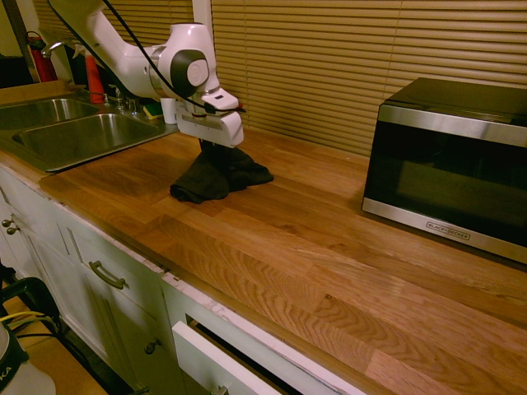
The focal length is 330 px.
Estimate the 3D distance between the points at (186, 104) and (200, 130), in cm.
7.3
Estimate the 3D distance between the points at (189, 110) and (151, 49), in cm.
14.9
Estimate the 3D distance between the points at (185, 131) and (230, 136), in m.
0.170
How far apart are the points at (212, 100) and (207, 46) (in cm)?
10.3
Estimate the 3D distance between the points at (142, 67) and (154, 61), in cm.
2.9
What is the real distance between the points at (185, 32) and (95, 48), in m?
0.159
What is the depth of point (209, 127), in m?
0.738
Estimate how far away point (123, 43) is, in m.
0.599
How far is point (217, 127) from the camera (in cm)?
72.2
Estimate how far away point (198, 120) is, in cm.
75.8
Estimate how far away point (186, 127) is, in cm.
79.9
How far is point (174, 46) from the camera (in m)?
0.582
